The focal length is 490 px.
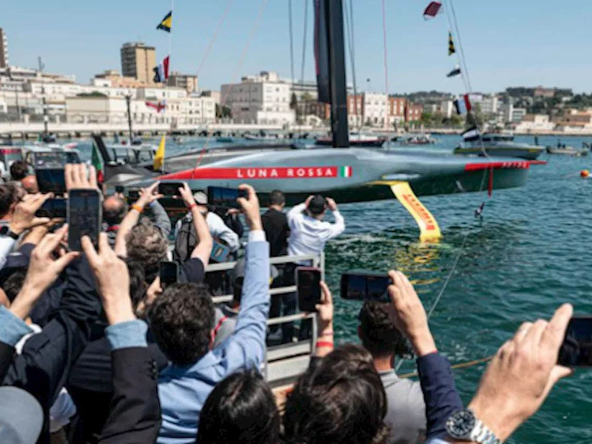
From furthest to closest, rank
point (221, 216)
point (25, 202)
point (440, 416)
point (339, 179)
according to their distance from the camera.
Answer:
point (339, 179) → point (221, 216) → point (25, 202) → point (440, 416)

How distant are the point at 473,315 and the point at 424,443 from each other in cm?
722

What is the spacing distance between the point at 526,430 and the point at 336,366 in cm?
454

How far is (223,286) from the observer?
5.16 metres

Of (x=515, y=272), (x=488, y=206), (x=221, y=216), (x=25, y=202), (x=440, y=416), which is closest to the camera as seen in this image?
(x=440, y=416)

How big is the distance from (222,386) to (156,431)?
46 cm

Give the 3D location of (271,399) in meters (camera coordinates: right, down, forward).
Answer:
(-0.08, 0.56, 1.53)

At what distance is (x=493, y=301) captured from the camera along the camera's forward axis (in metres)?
8.91

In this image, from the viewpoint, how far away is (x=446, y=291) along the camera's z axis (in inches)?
369

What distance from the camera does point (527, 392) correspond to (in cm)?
138

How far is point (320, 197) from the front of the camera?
20.5 ft

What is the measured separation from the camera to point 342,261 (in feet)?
38.2

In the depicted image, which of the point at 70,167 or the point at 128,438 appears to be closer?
the point at 128,438

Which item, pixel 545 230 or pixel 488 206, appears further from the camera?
pixel 488 206

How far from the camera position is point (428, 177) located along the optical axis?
14289mm

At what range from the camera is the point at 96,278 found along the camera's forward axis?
1915 millimetres

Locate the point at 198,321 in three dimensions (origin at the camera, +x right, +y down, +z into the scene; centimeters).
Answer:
(-42, 43, 210)

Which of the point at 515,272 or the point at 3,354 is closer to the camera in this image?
the point at 3,354

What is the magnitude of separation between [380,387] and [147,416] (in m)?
0.84

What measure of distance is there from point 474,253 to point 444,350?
610cm

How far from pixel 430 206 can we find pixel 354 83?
23.8 feet

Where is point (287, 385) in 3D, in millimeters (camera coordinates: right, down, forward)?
(-80, 1491, 4430)

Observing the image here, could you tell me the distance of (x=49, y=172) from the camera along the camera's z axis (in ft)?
12.7
